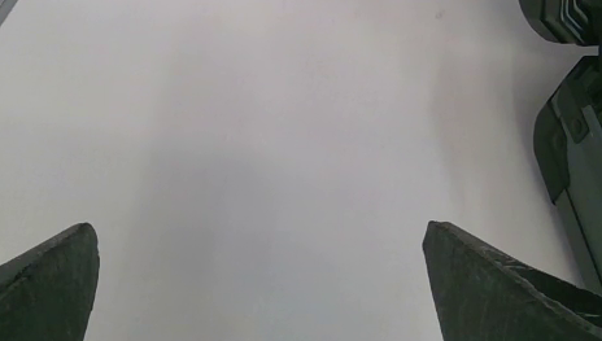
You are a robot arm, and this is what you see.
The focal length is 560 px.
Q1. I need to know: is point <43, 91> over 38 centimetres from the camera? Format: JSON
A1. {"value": false}

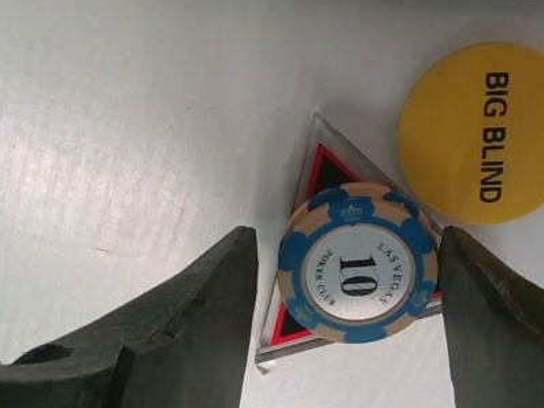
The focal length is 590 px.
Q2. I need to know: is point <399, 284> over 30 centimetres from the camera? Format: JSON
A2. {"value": false}

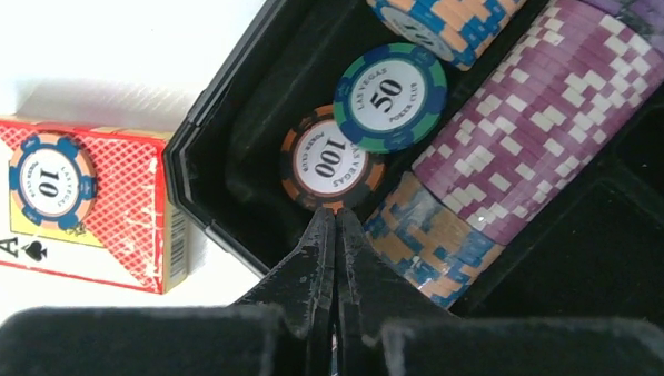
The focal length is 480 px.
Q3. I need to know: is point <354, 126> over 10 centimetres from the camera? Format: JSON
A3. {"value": true}

